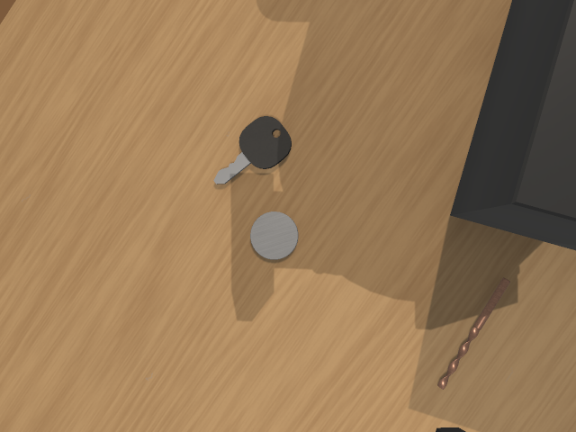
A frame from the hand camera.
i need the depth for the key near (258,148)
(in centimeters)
24.2

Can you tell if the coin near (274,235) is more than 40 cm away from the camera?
no

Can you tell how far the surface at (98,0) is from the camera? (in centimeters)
25.7

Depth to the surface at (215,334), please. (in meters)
0.245

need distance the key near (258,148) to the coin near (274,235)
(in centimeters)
4.0

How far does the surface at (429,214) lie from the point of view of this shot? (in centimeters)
23.5

